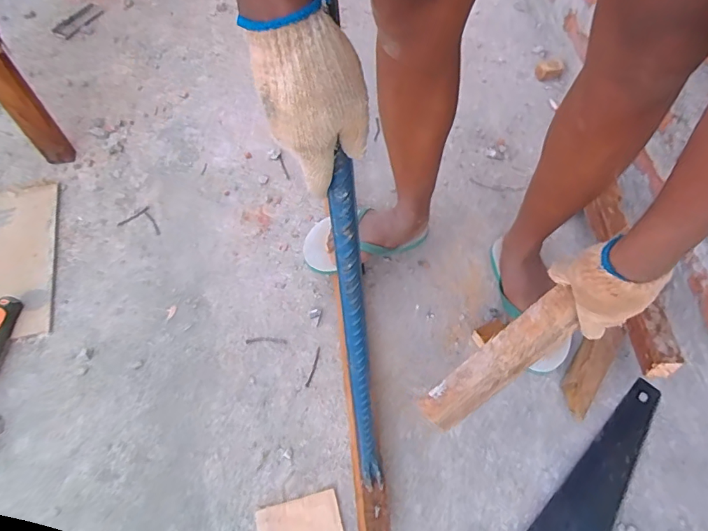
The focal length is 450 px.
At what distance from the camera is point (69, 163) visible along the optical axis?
1.067 m

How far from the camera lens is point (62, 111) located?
45.99 inches

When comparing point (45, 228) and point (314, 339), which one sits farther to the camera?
point (45, 228)

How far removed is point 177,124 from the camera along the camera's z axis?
1122 mm

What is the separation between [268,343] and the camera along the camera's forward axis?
2.712 feet

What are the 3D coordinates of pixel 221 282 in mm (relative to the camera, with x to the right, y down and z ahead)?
(-268, 34, 908)

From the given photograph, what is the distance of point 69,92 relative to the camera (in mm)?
1204

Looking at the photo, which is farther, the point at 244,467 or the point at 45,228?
the point at 45,228

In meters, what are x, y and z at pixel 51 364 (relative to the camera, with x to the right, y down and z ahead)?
(-0.554, 0.181, 0.819)

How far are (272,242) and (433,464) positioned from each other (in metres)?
0.519

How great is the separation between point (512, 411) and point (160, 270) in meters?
0.726

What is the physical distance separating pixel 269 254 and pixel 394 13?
55.7cm

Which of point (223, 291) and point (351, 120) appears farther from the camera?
point (223, 291)

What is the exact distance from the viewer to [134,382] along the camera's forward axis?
2.627 ft

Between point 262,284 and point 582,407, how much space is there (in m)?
0.606

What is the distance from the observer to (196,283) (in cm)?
90.8

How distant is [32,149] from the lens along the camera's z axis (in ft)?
3.685

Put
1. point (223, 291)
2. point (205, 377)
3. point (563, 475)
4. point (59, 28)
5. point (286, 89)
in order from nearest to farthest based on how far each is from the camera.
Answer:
point (286, 89) → point (563, 475) → point (205, 377) → point (223, 291) → point (59, 28)

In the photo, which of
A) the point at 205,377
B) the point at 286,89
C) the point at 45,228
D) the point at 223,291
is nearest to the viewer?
the point at 286,89

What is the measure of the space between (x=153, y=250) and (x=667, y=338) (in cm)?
96.5

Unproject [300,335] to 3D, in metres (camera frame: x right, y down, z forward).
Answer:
(-0.098, 0.128, 0.829)

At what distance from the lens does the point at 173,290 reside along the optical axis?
2.954 feet

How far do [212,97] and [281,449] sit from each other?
88.3 centimetres
